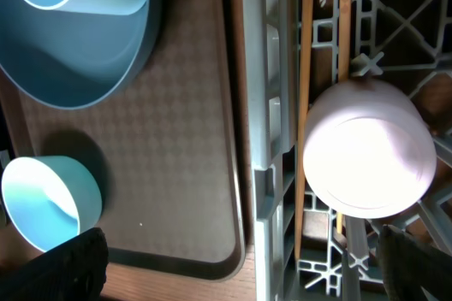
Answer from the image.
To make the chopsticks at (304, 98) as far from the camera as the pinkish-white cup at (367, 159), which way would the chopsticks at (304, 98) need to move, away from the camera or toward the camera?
toward the camera

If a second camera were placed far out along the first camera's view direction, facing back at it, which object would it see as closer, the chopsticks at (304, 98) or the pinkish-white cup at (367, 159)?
the chopsticks

